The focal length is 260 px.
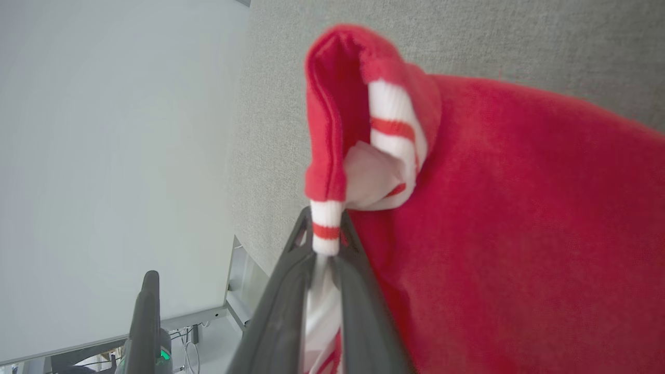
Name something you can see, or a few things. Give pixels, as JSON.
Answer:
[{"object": "band", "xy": [326, 231]}]

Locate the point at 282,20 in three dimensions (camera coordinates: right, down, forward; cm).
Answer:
(-5.8, -20.3, 30.8)

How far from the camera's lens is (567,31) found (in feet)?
0.333

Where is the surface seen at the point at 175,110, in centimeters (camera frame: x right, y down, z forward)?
(-44.7, -21.8, 73.1)

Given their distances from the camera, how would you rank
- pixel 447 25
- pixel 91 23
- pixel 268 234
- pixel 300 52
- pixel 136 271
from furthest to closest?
pixel 136 271
pixel 91 23
pixel 268 234
pixel 300 52
pixel 447 25

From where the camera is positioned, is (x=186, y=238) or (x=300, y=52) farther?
(x=186, y=238)

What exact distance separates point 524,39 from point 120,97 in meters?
0.846

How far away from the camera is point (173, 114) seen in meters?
0.730

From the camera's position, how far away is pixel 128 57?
2.058 ft

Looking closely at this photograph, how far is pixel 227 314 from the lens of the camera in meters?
1.005

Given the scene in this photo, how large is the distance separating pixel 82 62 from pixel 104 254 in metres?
0.533

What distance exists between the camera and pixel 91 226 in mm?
700

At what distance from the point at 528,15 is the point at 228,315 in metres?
1.177

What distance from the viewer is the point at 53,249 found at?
0.661 metres

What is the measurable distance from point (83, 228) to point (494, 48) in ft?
3.204

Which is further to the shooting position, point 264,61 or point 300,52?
point 264,61

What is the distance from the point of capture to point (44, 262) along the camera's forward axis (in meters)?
0.655

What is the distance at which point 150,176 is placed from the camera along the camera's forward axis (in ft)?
2.457
